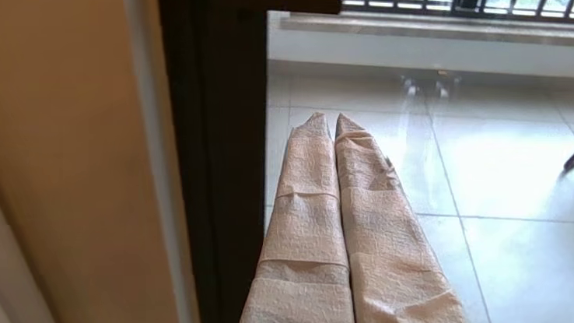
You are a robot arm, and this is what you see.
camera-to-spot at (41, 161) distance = 53.0 centimeters
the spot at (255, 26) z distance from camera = 51.7 centimeters
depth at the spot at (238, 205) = 68.6 centimeters
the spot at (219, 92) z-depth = 57.1 centimeters
